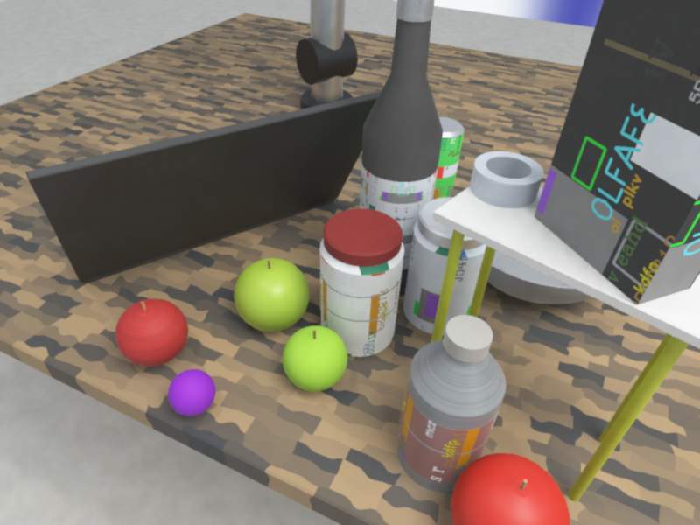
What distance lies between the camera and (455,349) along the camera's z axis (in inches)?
12.38

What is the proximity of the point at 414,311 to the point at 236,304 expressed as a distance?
0.180m

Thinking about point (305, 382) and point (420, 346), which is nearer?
point (305, 382)

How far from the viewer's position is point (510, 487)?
32.2 cm

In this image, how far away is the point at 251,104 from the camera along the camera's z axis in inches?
38.11

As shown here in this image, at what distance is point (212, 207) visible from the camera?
0.551 metres

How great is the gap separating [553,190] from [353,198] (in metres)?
0.426

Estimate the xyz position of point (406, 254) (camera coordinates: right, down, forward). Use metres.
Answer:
(0.060, -0.009, 0.523)

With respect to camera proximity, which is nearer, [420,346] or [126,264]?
[420,346]

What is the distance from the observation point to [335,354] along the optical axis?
17.11 inches

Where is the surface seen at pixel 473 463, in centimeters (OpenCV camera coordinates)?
(8.9, 14.4, 35.4)

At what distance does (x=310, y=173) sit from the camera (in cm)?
59.3

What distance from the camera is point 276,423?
434mm

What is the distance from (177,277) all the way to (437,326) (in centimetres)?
32.6

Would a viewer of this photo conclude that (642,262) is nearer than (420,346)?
Yes

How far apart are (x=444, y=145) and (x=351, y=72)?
14.75 inches

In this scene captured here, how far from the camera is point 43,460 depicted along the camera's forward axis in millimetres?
1112

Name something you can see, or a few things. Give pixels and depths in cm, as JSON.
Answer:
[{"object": "jar", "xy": [360, 278], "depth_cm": 41.9}, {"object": "laptop", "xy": [199, 185], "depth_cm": 49.7}, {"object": "bottle", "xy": [450, 404], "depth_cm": 32.4}, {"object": "ball", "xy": [192, 392], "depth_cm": 41.4}]
